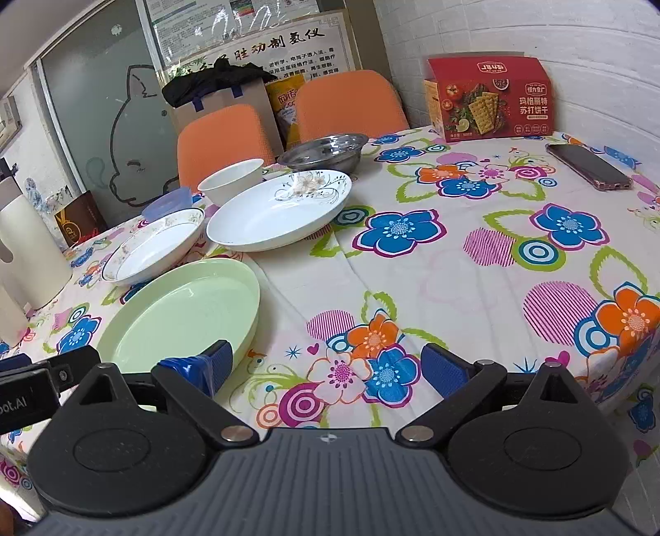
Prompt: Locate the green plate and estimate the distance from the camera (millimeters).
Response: (182, 313), 269mm

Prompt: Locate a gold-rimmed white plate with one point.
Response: (155, 248)

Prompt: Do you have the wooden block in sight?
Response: No

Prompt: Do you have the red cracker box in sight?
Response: Yes

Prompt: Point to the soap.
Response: Not visible

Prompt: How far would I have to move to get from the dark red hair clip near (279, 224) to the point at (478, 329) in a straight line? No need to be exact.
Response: No dark red hair clip visible

